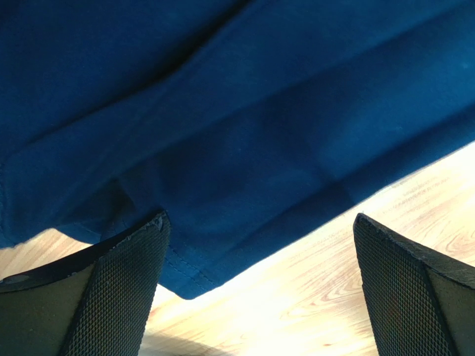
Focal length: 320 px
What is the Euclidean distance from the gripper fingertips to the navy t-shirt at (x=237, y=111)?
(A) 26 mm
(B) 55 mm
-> B
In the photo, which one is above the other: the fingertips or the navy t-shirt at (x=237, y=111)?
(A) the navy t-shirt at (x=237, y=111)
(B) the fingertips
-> A
